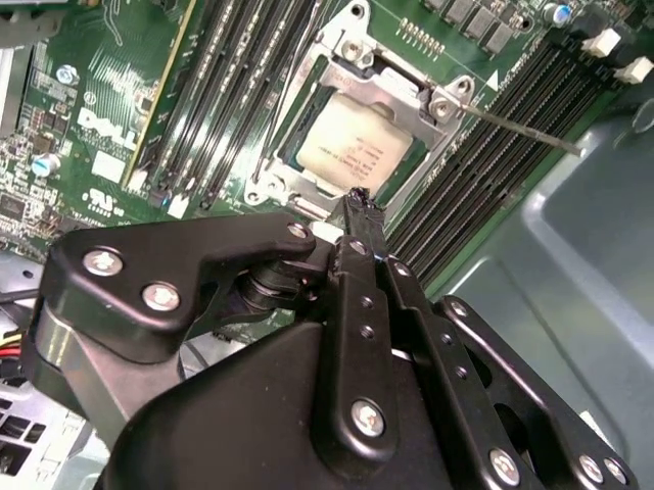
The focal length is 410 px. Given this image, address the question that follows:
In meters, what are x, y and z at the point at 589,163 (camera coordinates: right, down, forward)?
(0.123, -0.037, 0.187)

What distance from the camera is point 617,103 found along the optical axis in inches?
7.08

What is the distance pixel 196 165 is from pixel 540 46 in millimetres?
159

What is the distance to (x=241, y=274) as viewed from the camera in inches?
4.34

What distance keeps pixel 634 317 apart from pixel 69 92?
238 millimetres

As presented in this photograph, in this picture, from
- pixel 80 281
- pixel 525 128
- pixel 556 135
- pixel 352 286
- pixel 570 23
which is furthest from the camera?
pixel 556 135

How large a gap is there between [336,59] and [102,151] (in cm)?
11.6

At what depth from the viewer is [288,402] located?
67mm

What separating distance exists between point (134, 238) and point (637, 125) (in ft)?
0.642

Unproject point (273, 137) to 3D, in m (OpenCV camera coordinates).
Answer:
(-0.024, -0.048, 0.184)

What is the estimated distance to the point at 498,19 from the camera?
0.532 feet

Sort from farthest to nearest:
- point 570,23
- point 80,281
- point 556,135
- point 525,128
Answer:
1. point 556,135
2. point 570,23
3. point 525,128
4. point 80,281

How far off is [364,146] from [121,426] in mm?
149

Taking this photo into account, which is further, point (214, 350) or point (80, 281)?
point (214, 350)

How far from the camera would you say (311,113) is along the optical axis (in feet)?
0.586

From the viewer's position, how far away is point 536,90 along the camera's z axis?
0.174m

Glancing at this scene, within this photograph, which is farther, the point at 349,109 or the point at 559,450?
the point at 349,109

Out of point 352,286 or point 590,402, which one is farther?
point 590,402

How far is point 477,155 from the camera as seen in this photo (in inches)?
7.58

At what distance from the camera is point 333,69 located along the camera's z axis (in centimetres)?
16.4

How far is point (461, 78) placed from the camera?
0.569 feet

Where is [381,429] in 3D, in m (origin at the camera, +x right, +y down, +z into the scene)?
(0.009, 0.029, 0.063)

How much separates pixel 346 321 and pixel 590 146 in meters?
0.172
